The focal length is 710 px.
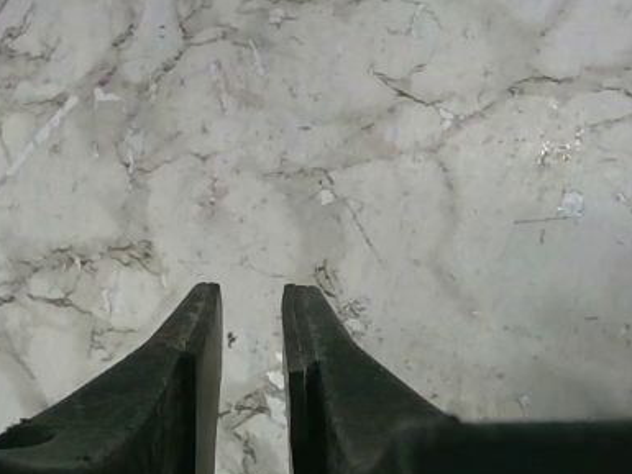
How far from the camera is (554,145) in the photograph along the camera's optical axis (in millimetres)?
210

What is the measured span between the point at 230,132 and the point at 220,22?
0.046 m

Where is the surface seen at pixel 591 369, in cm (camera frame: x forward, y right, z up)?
(20.1, 7.6, -3.7)

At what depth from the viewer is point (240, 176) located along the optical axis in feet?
0.892

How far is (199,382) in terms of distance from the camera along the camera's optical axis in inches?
3.87

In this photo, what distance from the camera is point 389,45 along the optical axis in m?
0.241

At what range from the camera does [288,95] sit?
0.262m

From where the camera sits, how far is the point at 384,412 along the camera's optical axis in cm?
8.2

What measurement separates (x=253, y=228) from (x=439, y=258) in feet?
0.245

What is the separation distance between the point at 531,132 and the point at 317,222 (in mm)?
79

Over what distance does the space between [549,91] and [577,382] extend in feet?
0.277

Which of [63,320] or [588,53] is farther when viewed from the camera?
[63,320]

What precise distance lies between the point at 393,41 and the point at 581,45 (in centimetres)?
6.2

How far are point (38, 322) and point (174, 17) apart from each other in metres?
0.156

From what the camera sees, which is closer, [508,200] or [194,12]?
[508,200]

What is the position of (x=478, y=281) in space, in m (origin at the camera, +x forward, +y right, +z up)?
(0.219, 0.049, -0.013)

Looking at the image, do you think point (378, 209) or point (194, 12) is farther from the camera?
point (194, 12)

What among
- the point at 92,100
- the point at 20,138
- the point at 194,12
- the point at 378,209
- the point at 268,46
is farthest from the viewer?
the point at 20,138

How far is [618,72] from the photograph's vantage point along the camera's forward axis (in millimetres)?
201

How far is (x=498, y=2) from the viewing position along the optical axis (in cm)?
22.1

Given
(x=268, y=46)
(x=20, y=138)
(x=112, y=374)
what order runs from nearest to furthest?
(x=112, y=374) < (x=268, y=46) < (x=20, y=138)

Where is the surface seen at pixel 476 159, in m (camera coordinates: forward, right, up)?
(0.222, 0.050, 0.024)

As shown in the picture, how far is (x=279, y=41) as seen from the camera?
0.266m
